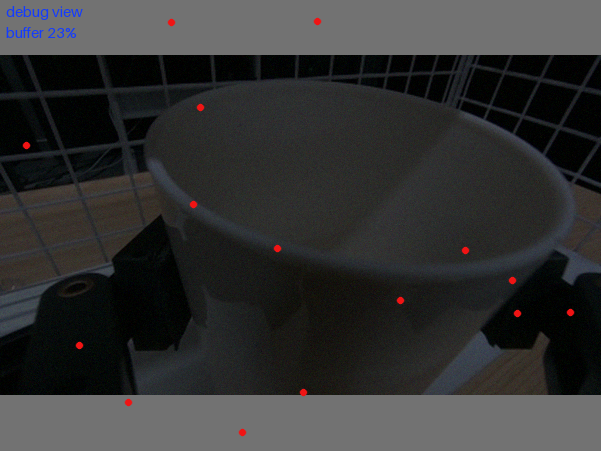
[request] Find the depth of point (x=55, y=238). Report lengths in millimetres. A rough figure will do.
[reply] About 218 millimeters
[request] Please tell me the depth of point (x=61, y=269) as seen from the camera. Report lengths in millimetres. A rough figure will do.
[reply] About 189 millimeters
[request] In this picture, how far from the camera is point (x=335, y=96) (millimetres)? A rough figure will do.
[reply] About 78 millimeters
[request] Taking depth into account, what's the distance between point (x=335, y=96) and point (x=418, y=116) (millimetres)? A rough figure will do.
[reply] About 21 millimeters
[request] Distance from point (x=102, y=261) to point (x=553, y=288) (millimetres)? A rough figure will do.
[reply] About 226 millimeters
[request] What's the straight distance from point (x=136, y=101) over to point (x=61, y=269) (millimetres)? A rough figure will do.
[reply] About 1529 millimeters
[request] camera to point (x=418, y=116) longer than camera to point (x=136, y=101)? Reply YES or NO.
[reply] NO
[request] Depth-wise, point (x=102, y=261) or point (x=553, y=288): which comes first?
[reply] Point (x=553, y=288)
